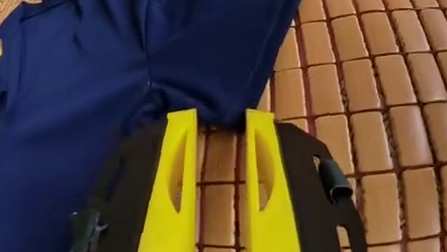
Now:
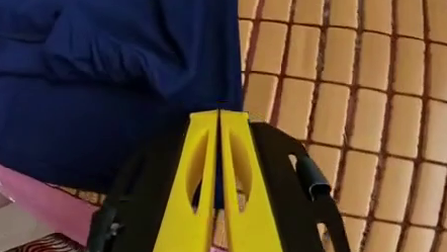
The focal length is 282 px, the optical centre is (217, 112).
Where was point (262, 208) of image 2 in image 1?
moved
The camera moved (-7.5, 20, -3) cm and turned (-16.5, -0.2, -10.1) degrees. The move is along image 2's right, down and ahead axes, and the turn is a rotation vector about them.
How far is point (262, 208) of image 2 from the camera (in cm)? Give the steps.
Match in image 1: it moved, so can't triangulate
Depth by eye ≈ 7.5 cm
